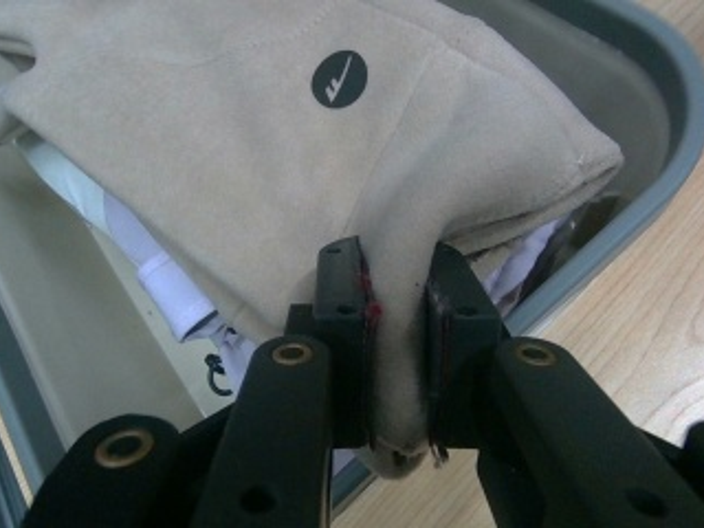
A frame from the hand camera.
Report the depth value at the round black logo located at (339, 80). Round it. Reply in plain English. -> 12cm, roughly.
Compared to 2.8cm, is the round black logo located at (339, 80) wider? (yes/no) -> no
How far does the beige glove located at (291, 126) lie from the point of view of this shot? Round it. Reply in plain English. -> Somewhere near 11cm.
